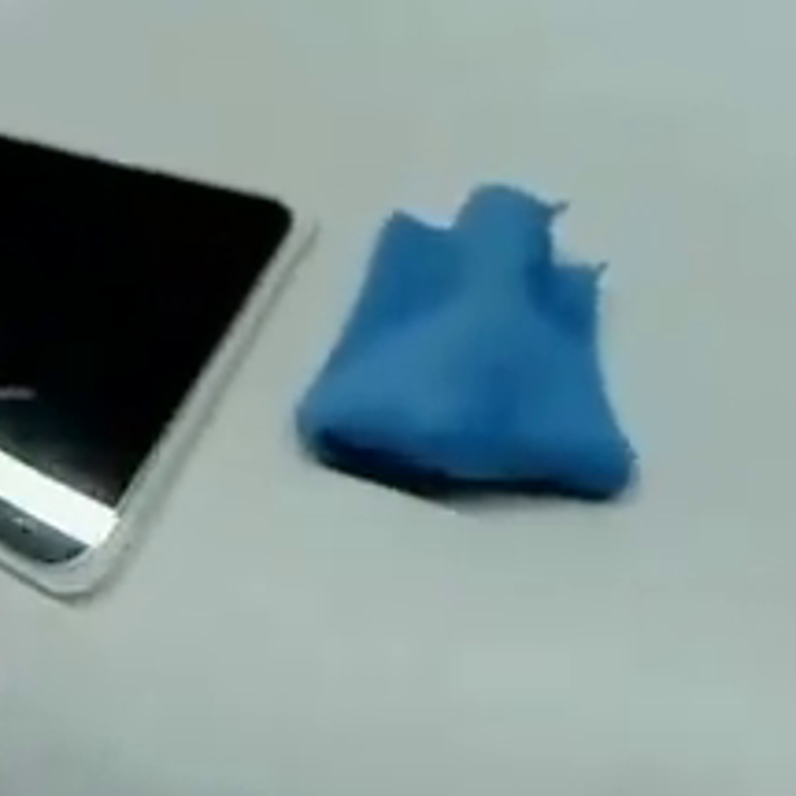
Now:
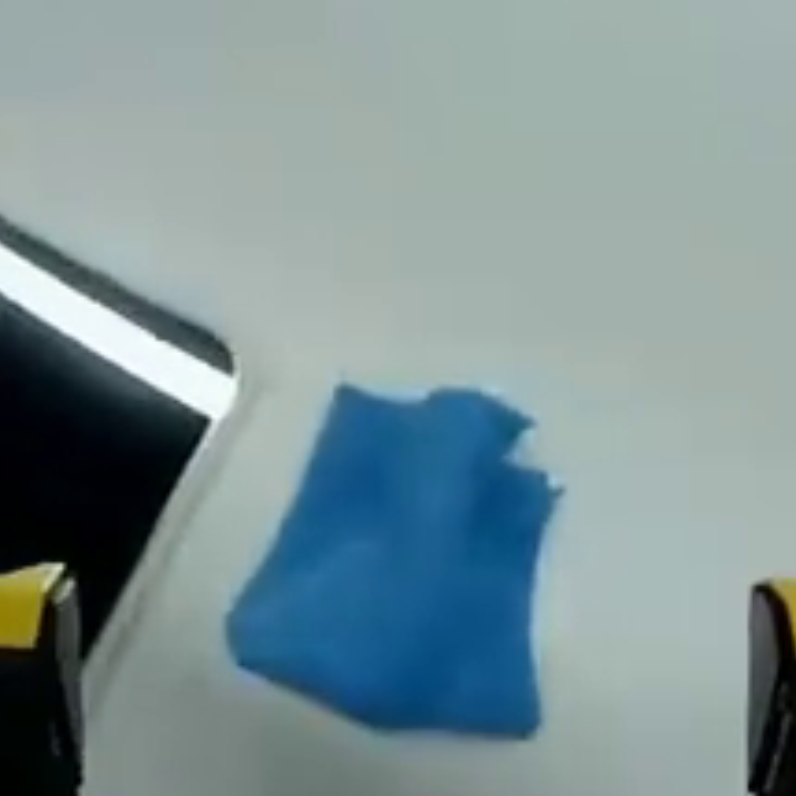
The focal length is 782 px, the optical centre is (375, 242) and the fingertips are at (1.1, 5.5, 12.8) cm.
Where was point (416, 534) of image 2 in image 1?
[480, 305]
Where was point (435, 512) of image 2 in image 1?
[493, 285]
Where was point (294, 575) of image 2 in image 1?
[366, 353]
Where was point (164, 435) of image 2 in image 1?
[225, 276]
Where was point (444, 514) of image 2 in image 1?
[502, 285]
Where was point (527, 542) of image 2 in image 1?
[585, 319]
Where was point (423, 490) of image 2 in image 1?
[479, 271]
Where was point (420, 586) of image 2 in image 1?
[491, 351]
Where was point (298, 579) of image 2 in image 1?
[370, 355]
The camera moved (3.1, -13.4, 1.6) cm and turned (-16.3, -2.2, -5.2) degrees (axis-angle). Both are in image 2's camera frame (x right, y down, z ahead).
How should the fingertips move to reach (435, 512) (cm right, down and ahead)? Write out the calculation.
In image 1: (493, 285)
Lens distortion: small
Without the rotation = (493, 285) rotated by (16.3, 2.2, 5.2) degrees = (533, 72)
Shift in y = 72 - 512 = -440 px
Pixels from centre = 72 - 242 = -170 px
Depth = (focal length * move down - pixels from centre * move ahead) / shift = (782 * (-13.4) - (-170) * 1.6) / (-440) = (-10478.8 - (-272)) / (-440) = -10206.8 / (-440) = 23.2 cm
Right of the camera ≈ 1.9 cm
Down from the camera ≈ 8.4 cm
From the fingertips = (right, down, depth) - fingertips = (1.9, 8.4, 23.2) - (1.1, 5.5, 12.8) = (0.8, 2.9, 10.4) cm
Between the fingers? no
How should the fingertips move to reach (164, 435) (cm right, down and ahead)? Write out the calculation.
In image 1: (225, 276)
Lens distortion: small
Without the rotation = (225, 276) rotated by (16.3, 2.2, 5.2) degrees = (260, 38)
Shift in y = 38 - 435 = -397 px
Pixels from centre = 38 - 242 = -204 px
Depth = (focal length * move down - pixels from centre * move ahead) / shift = (782 * (-13.4) - (-204) * 1.6) / (-397) = (-10478.8 - (-326.4)) / (-397) = -10152.4 / (-397) = 25.6 cm
Right of the camera ≈ -7.2 cm
Down from the camera ≈ 6.6 cm
From the fingertips = (right, down, depth) - fingertips = (-7.2, 6.6, 25.6) - (1.1, 5.5, 12.8) = (-8.3, 1.1, 12.8) cm
Between the fingers? no
